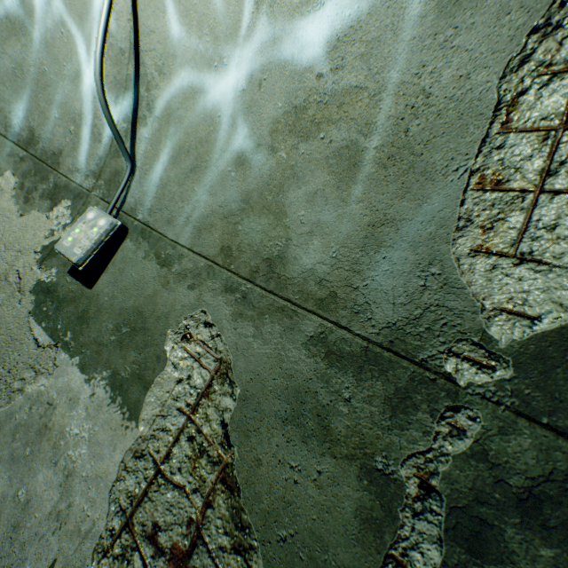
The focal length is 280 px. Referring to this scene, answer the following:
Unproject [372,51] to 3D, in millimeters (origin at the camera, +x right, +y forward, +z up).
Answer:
(334, 1073, 877)

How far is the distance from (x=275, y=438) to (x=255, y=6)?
194 centimetres

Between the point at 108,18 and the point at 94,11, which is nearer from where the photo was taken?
the point at 108,18

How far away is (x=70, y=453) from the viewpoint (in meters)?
1.52

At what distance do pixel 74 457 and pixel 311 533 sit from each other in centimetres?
134

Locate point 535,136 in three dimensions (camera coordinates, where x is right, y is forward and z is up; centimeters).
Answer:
(70, 79, 41)

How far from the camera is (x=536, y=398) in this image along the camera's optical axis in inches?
28.8

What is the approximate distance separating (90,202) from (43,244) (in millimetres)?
496

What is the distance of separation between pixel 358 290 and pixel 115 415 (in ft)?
4.66

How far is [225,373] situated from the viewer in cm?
133

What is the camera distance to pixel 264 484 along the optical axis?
3.38 feet

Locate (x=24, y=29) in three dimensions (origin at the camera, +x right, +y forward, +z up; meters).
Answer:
(-1.97, 2.16, 1.93)

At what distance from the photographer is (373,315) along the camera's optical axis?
1.04m

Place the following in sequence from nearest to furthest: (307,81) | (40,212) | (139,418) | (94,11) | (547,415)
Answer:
1. (547,415)
2. (307,81)
3. (139,418)
4. (94,11)
5. (40,212)

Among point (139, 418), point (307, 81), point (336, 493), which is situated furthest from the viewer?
point (139, 418)

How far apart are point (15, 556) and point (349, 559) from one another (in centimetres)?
167

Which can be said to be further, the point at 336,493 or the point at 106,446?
the point at 106,446

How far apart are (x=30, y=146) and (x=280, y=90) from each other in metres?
2.28

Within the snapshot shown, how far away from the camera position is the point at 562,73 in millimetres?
746

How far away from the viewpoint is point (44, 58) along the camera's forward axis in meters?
2.18

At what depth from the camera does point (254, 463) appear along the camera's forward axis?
108cm

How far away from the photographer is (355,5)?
3.56ft

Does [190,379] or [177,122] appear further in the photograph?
[177,122]
